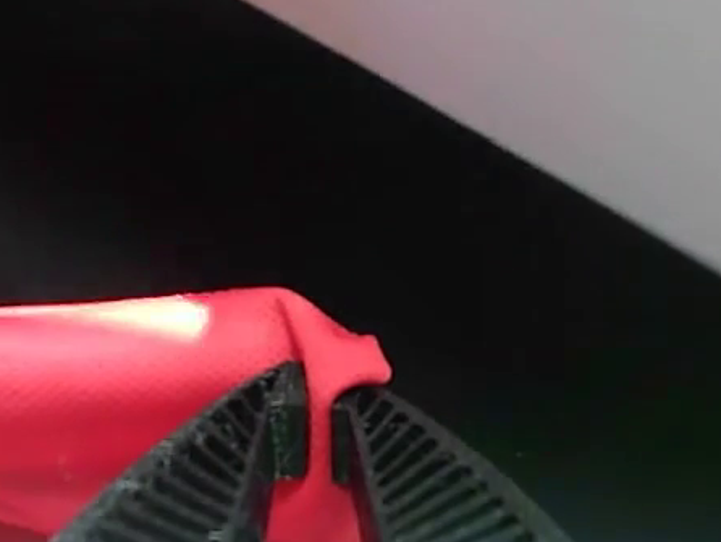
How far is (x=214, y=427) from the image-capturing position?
0.113 metres

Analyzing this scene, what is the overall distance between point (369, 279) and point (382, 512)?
0.483ft

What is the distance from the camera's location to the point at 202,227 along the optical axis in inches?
9.27

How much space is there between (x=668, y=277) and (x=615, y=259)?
0.070 ft

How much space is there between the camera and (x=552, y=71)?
0.250m

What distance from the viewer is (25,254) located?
0.217m

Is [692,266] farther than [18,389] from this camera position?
Yes

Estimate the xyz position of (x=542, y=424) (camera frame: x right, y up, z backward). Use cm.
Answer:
(5.7, -4.9, -23.4)

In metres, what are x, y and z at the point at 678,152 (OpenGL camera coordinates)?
(0.110, 0.041, -0.256)

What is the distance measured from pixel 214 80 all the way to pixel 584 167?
14.0 cm

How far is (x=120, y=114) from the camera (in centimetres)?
24.5

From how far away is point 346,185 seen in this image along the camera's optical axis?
255 mm

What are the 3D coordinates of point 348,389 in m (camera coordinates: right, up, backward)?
(-0.002, -0.021, -0.132)

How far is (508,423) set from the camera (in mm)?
232

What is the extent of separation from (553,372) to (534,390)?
0.033ft

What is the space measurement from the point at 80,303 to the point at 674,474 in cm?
19.2

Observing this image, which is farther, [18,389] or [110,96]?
[110,96]

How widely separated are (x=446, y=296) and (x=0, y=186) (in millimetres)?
145

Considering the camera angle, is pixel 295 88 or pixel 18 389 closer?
pixel 18 389

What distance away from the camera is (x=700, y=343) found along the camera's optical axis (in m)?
0.262

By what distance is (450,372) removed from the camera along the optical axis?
23.4cm
